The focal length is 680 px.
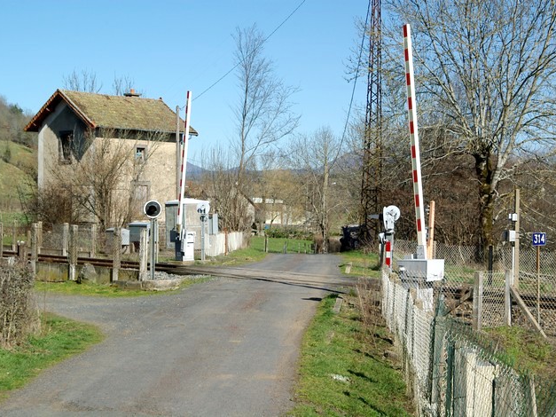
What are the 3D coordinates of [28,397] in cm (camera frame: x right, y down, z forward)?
(-301, 228, 820)

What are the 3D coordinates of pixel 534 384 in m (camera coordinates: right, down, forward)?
(1.44, 0.99, 3.80)

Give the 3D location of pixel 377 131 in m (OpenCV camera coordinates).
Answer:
(4.70, -3.63, 32.08)

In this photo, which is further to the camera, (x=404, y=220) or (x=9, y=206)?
(x=9, y=206)

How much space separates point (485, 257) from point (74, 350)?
2138 centimetres

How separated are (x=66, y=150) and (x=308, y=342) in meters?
33.8

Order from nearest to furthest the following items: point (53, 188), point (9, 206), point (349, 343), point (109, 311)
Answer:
point (349, 343) < point (109, 311) < point (53, 188) < point (9, 206)

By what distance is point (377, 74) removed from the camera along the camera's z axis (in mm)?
37521

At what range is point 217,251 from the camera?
112 ft

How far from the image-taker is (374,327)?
13785 millimetres

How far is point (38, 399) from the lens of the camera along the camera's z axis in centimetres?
811

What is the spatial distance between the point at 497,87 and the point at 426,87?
3242 millimetres

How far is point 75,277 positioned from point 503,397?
64.4 feet

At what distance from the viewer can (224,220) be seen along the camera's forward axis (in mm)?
45976

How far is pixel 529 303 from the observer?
733 inches

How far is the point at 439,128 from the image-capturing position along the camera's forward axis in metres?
31.5

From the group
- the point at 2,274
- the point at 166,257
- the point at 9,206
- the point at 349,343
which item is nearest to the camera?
the point at 2,274

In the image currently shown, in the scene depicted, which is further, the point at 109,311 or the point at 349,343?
the point at 109,311

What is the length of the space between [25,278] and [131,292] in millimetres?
8140

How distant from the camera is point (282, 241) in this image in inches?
2967

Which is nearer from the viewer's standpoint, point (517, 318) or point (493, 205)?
point (517, 318)

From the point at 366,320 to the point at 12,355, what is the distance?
6.88m

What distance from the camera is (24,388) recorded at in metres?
8.58
